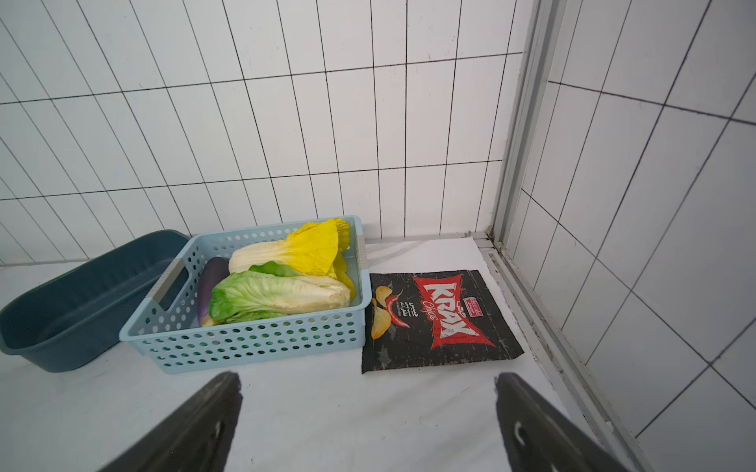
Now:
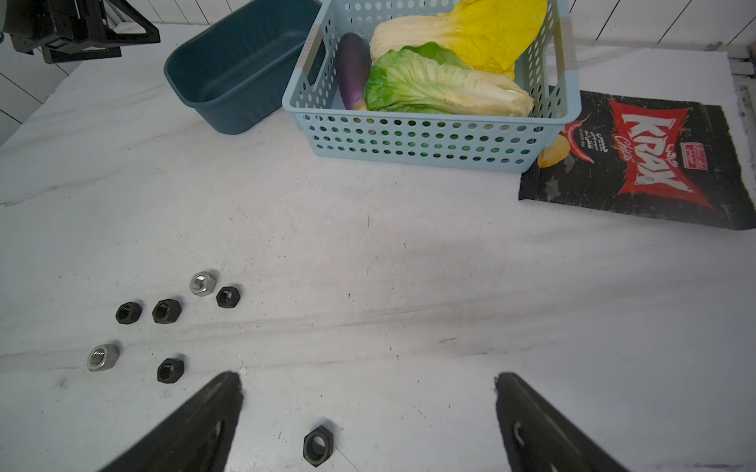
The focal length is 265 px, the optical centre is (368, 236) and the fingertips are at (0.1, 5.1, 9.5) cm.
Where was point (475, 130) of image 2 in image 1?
[303, 324]
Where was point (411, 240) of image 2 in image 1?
[260, 451]
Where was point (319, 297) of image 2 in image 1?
out of view
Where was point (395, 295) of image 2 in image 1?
out of view
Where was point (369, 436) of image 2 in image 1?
out of view
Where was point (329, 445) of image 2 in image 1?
out of view
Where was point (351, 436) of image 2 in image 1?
out of view
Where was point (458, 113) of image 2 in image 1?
[287, 314]
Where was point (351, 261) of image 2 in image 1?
out of view
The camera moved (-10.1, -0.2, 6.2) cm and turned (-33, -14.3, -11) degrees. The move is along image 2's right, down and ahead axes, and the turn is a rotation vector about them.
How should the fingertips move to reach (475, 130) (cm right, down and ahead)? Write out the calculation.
In image 1: (303, 324)
Lens distortion: small
Corrected for the turn = (303, 324) rotated by (33, 14.3, 11) degrees = (372, 159)
Shift in x = 372 - 475 = -103 px
Pixels from centre = 372 - 368 = 4 px
Depth = (focal length × move right - pixels from centre × move ahead) / shift = (265 × (-10.1) - 4 × 6.2) / (-103) = (-2676.5 - 24.8) / (-103) = -2701.3 / (-103) = 26.2 cm
Right of the camera ≈ 10.6 cm
Down from the camera ≈ -9.8 cm
From the fingertips = (right, down, depth) - fingertips = (10.6, -9.8, 26.2) - (0.1, 5.1, 9.5) = (10.5, -14.9, 16.7) cm
Between the fingers? no
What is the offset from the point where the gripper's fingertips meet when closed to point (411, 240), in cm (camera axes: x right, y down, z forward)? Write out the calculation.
In image 1: (260, 451)
Lens distortion: small
Corrected for the turn = (260, 451) rotated by (33, 14.3, 11) degrees = (330, 247)
Shift in x = 330 - 411 = -81 px
Pixels from centre = 330 - 368 = -38 px
Depth = (focal length × move right - pixels from centre × move ahead) / shift = (265 × (-10.1) - (-38) × 6.2) / (-81) = (-2676.5 - (-235.6)) / (-81) = -2440.9 / (-81) = 30.1 cm
Right of the camera = (x - centre x) × depth / focal length = (411 - 368) × 30.1 / 265 = 4.9 cm
Down from the camera = (y - centre y) × depth / focal length = (240 - 236) × 30.1 / 265 = 0.5 cm
From the fingertips = (right, down, depth) - fingertips = (4.9, 0.5, 30.1) - (0.1, 5.1, 9.5) = (4.8, -4.6, 20.6) cm
Between the fingers? no
